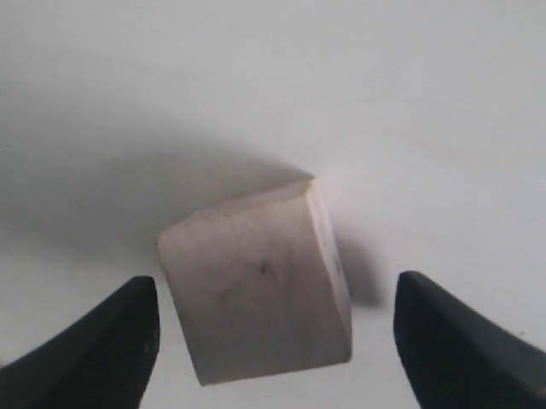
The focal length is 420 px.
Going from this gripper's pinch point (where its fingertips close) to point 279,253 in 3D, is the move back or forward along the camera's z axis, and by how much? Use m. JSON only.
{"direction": "back", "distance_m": 0.022}

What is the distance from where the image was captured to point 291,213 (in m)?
0.097

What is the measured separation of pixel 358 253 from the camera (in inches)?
5.24

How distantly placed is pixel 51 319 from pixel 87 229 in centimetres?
3.8

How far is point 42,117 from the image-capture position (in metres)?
0.148

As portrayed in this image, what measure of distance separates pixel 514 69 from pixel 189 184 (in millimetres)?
103

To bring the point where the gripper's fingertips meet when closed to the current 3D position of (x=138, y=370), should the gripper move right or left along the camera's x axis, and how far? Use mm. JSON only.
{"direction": "left", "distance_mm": 34}

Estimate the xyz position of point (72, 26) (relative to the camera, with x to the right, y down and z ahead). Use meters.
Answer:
(-0.067, -0.054, 0.142)

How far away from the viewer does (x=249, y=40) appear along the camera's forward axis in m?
0.131

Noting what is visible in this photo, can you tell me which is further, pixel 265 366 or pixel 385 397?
pixel 385 397

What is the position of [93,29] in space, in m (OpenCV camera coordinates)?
(-0.059, -0.053, 0.140)

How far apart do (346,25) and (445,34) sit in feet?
0.092

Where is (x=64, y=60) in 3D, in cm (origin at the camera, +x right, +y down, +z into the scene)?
(-7.0, -4.3, 14.4)

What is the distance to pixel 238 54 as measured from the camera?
132 mm

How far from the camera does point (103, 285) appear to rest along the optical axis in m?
0.151

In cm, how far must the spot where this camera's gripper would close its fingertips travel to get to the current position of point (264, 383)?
4.1

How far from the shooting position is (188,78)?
5.37 inches

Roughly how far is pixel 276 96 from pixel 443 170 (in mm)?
55

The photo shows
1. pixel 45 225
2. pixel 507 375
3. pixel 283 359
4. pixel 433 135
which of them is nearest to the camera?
pixel 507 375

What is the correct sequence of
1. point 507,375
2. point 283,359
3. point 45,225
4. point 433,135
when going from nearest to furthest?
point 507,375 < point 283,359 < point 433,135 < point 45,225

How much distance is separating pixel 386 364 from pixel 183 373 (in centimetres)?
7.0

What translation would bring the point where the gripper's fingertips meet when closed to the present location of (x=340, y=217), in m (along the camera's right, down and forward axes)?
(0.020, -0.024, 0.013)

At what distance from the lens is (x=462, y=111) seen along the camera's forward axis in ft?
0.402

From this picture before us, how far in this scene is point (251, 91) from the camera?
5.24 inches

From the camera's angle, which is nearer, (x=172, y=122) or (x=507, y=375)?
(x=507, y=375)

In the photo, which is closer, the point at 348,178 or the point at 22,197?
the point at 348,178
